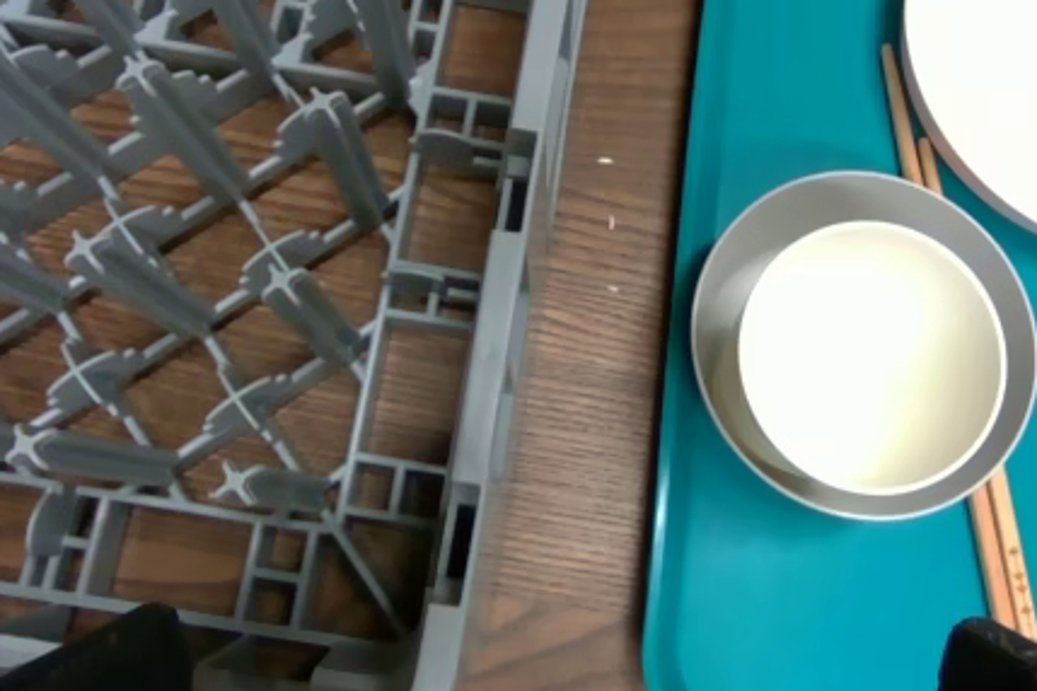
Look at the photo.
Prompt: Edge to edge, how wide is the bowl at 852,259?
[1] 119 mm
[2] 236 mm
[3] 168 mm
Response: 1

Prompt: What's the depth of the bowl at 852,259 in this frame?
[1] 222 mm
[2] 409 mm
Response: 1

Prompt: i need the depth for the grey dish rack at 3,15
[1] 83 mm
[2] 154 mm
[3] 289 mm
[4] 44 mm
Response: 3

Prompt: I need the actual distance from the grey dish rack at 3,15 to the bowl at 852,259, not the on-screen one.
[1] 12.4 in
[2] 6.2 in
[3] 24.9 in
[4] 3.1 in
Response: 1

